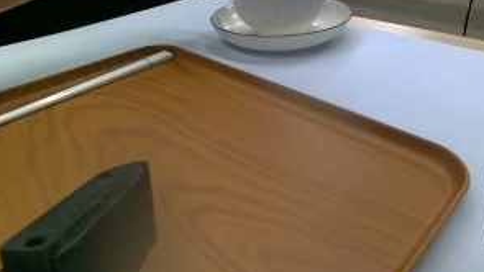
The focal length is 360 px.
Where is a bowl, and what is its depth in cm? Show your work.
Pixel: (279, 7)
Endpoints: (233, 2), (324, 2)
Size in the image = 324 - 233 = 91 px
Physical size ≈ 10.3 cm
Distance from the camera = focal length * physical size / size in the image = 360 * 10.3 / 91 = 40.7 cm
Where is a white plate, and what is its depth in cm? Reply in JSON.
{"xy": [317, 31], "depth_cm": 38.9}
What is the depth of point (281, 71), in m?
0.382
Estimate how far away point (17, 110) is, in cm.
31.3
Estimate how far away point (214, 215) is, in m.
0.212
